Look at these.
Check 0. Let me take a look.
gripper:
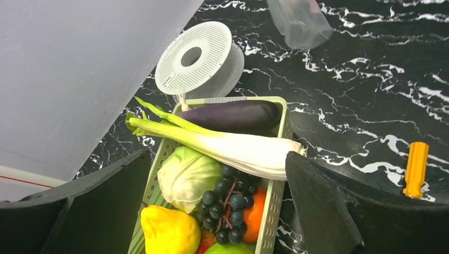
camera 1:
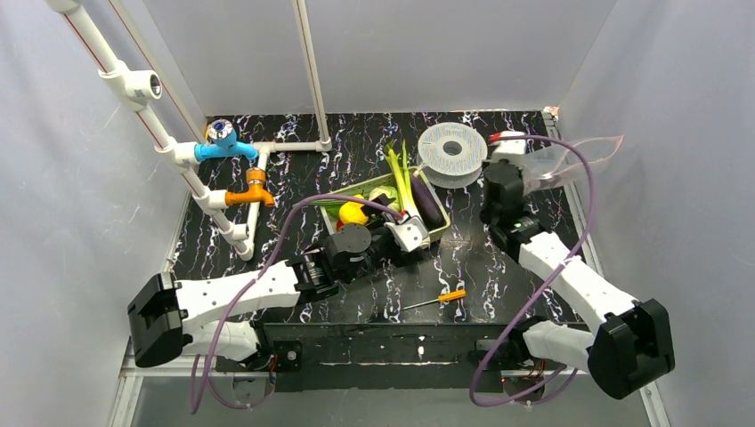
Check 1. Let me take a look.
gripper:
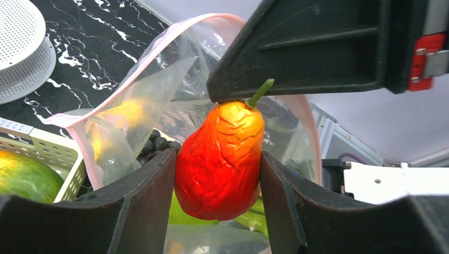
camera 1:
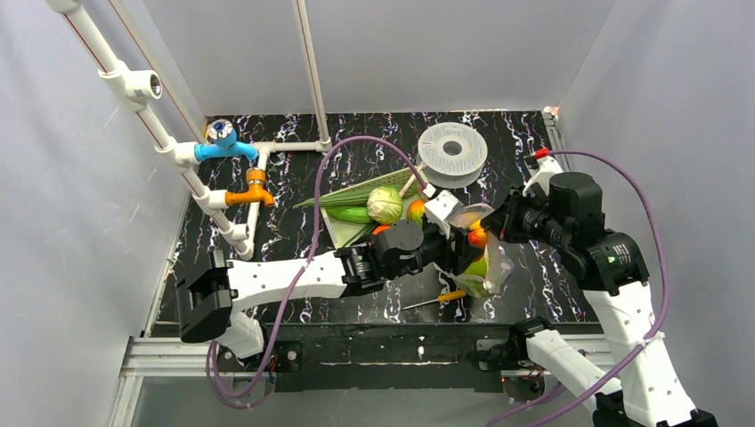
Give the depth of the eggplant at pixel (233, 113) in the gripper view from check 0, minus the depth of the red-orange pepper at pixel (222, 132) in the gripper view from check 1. 207 millimeters
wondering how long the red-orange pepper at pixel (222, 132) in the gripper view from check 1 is 67 millimeters
